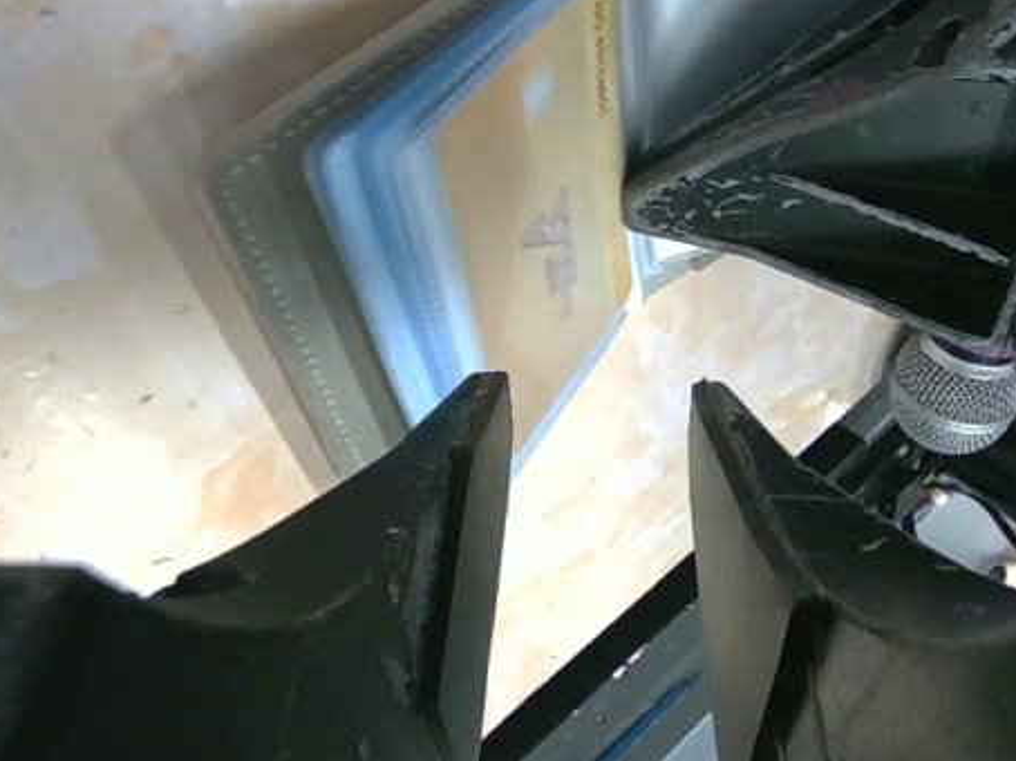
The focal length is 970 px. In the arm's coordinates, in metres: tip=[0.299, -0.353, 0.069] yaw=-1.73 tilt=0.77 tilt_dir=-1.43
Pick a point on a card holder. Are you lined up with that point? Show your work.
Card holder: pixel (300, 213)
Where the gripper would land if lowered vertically: (471, 311)
Error right in the picture ≈ -0.022 m
Error up in the picture ≈ 0.026 m
Picture right, in the arm's axes = (cos(yaw), sin(yaw)) = (cos(-1.73), sin(-1.73)) = (-0.159, -0.987)
Picture up, in the arm's axes = (-sin(yaw), cos(yaw)) = (0.987, -0.159)
Move = error right × picture right + error up × picture up = -0.022 × (-0.159, -0.987) + 0.026 × (0.987, -0.159) = (0.029, 0.018) m
Target = tip + move = (0.299, -0.353) + (0.029, 0.018) = (0.328, -0.335) m
Length of the move = √(0.029² + 0.018²) = 0.034 m
Lined up (within 0.02 m)? 0.034 ≥ 0.02, so no
